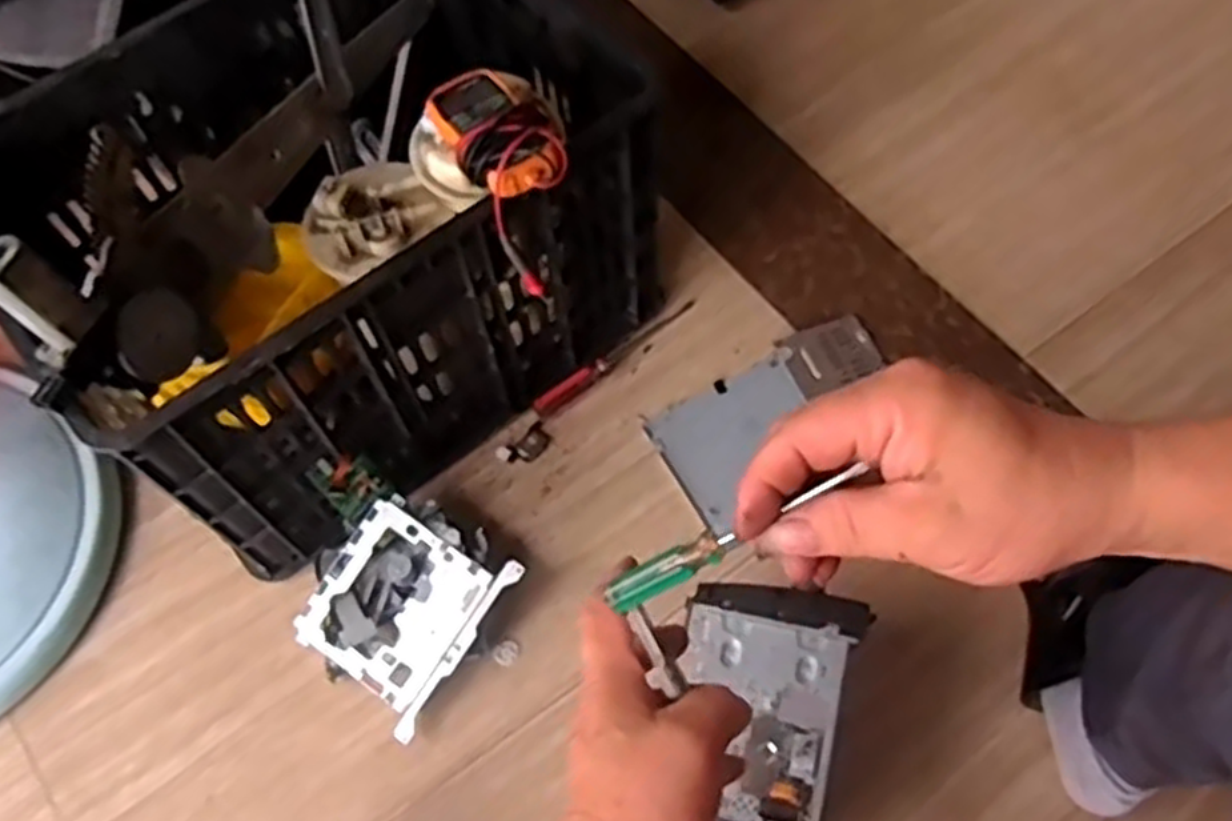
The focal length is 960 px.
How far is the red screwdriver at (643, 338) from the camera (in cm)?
96.1
